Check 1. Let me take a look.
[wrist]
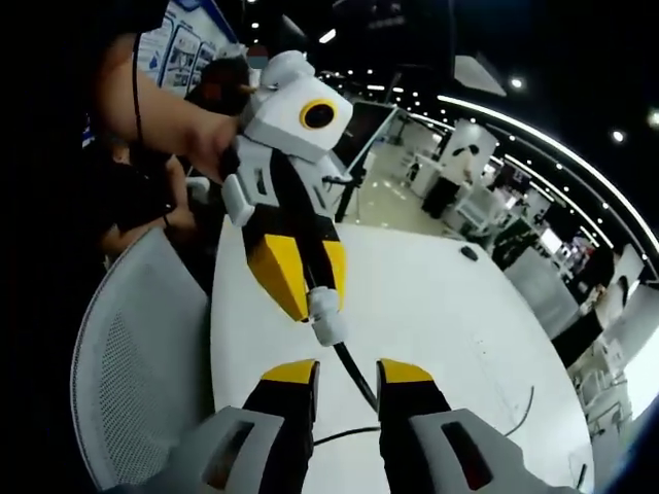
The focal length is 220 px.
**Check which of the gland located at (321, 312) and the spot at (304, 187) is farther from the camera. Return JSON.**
{"result": "spot at (304, 187)"}

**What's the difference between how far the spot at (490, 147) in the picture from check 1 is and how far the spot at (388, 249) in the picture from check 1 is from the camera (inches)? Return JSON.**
{"result_in": 144.7}

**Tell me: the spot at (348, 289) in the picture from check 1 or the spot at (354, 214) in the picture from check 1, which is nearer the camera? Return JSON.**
{"result": "spot at (348, 289) in the picture from check 1"}

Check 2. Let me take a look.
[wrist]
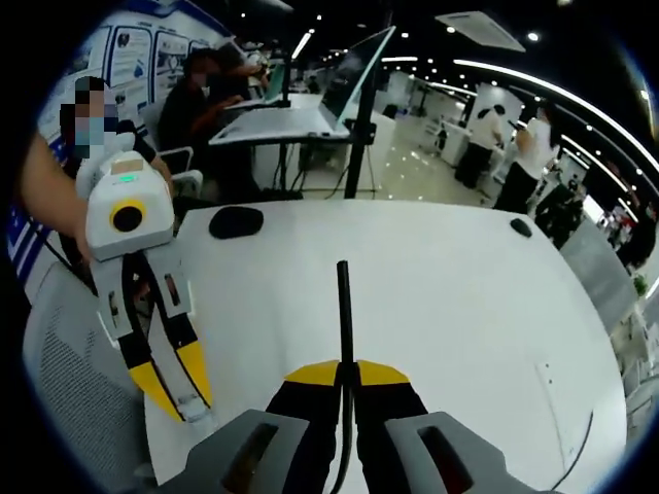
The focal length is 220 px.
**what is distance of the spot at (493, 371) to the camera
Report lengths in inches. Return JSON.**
{"result_in": 8.9}

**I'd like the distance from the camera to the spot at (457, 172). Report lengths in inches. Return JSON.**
{"result_in": 118.3}

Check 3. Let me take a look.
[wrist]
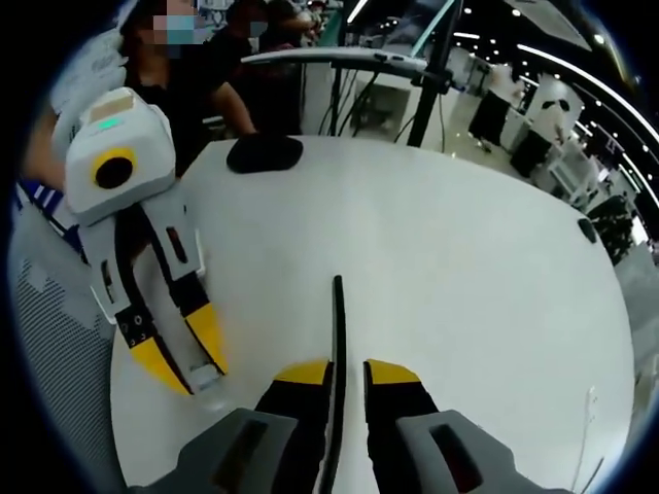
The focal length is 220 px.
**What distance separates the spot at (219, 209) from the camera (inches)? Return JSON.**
{"result_in": 8.3}

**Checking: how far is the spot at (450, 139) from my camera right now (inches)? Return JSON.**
{"result_in": 91.4}

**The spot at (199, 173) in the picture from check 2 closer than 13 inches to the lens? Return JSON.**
{"result": false}

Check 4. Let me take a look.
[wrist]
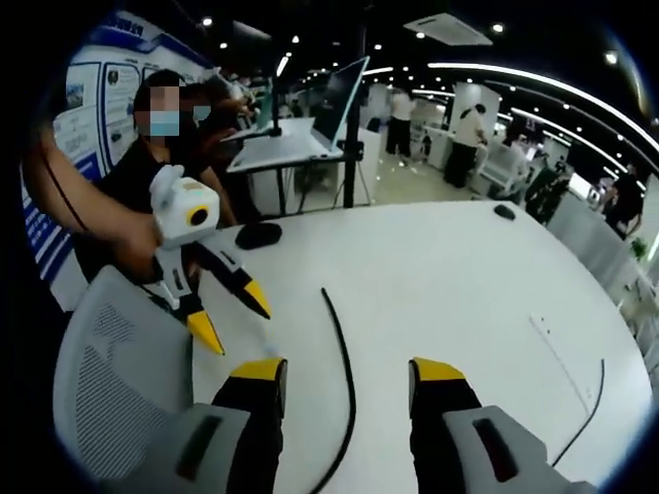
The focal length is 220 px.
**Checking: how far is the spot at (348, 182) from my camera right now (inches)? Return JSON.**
{"result_in": 26.7}

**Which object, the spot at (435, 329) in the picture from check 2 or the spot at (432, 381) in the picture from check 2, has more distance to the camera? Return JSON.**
{"result": "spot at (435, 329) in the picture from check 2"}

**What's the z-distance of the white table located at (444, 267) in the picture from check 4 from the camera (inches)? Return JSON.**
{"result_in": 16.1}

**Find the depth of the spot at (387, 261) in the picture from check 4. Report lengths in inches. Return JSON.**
{"result_in": 16.3}

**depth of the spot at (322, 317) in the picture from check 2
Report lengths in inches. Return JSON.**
{"result_in": 10.4}

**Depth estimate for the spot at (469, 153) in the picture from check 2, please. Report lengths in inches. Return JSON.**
{"result_in": 104.7}

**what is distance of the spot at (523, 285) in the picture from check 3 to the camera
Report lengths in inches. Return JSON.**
{"result_in": 7.7}

